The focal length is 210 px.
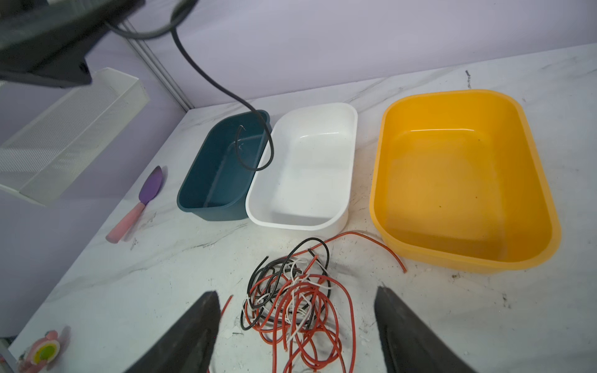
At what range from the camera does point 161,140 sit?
73.7 cm

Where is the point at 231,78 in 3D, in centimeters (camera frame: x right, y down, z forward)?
(-20.0, -30.1, 66.4)

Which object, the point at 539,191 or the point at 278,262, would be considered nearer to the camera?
the point at 539,191

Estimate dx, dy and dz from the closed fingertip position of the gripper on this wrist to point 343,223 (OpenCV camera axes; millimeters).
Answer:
(68, 5, 197)

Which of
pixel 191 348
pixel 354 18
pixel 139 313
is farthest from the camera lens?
pixel 354 18

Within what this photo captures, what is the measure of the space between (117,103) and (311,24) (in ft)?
1.57

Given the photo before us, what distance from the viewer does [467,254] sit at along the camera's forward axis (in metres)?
0.25

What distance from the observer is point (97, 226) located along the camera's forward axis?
58.8 centimetres

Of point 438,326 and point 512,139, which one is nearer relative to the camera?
point 438,326

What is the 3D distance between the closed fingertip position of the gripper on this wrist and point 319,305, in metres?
0.19

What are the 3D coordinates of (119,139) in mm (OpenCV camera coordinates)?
(-526, -114, 629)

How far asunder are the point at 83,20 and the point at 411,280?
35.0 cm

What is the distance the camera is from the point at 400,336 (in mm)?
74

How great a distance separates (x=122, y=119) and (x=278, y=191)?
43.8cm

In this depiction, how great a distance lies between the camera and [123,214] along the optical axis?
552 mm

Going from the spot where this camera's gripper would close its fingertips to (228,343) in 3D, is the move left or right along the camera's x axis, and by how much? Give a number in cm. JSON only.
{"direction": "left", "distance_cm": 9.1}

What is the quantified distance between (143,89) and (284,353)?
63.6 cm

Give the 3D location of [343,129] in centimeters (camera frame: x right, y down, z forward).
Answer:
(9.6, -9.5, 41.8)

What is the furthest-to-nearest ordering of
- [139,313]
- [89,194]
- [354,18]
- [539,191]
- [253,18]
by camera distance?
[89,194] > [253,18] > [354,18] > [139,313] > [539,191]

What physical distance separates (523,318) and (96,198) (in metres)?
0.87

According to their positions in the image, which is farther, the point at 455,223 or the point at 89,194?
the point at 89,194

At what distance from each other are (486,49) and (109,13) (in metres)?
0.60

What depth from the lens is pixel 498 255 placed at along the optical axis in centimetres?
23.9

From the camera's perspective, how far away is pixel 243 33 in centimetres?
54.2

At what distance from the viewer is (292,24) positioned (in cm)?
49.3

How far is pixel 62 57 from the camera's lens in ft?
0.39

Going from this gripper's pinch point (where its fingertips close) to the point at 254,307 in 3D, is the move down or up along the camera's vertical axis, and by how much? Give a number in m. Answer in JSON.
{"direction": "down", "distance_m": 0.102}
